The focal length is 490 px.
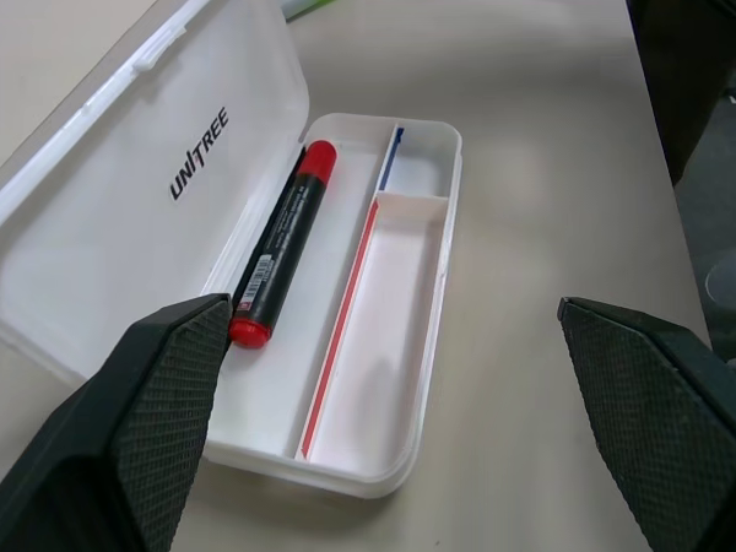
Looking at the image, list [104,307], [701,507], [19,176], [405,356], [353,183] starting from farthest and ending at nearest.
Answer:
[353,183] > [405,356] > [104,307] > [19,176] > [701,507]

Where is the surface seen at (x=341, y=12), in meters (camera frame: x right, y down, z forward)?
(-0.020, -0.196, 0.357)

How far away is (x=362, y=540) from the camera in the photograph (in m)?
0.153

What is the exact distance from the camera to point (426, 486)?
161 mm

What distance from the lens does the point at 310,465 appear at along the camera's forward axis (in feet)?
0.507

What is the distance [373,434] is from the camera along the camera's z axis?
169 millimetres

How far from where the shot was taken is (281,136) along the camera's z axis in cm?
25.1

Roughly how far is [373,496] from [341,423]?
2.8cm

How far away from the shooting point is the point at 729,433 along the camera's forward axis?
0.058 meters

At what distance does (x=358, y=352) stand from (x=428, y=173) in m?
0.106

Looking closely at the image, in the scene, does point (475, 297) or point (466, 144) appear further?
point (466, 144)

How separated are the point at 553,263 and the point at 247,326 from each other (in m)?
0.132

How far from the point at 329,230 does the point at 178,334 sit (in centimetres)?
15.9

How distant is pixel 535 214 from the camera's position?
227 millimetres

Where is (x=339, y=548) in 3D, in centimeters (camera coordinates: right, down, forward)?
(-0.9, 8.6, 15.2)

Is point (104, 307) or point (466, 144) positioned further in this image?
point (466, 144)

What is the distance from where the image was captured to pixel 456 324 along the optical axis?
0.196 m

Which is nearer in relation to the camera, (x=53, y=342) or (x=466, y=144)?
(x=53, y=342)

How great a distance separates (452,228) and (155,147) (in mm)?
127

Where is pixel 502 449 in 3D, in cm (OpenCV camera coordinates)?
(4.6, 6.0, 16.7)

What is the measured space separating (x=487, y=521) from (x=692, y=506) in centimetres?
10.4

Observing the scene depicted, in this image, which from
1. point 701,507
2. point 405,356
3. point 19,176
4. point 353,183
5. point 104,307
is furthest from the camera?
point 353,183

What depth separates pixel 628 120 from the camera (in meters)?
0.267
